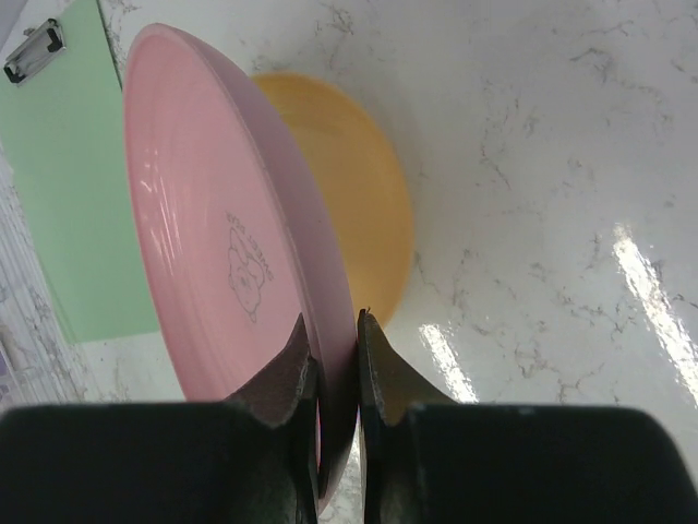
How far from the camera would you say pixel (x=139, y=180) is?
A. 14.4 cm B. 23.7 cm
B
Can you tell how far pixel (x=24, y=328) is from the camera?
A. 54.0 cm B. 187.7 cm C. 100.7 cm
A
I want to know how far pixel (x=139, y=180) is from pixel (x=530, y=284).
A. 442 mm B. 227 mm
B
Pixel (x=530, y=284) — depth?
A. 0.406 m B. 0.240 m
B
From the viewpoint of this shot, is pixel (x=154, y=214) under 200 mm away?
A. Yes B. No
B
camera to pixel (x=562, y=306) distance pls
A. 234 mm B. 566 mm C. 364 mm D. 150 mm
A
